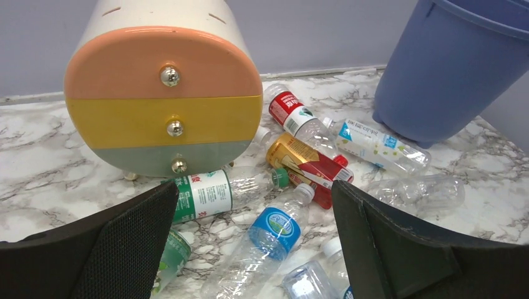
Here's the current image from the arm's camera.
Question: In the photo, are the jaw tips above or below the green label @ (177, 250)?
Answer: The jaw tips appear above the green label @ (177, 250) in the photo.

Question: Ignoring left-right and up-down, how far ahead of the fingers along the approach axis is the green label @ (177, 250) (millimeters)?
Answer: Around 35 millimeters forward.

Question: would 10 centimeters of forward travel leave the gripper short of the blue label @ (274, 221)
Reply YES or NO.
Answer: NO.

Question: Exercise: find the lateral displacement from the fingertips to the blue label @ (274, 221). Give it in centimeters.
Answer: Just about 1.8 centimeters right.

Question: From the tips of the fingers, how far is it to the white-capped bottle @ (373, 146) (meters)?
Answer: 0.414 meters away.

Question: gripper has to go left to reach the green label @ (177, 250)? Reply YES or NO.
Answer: YES.

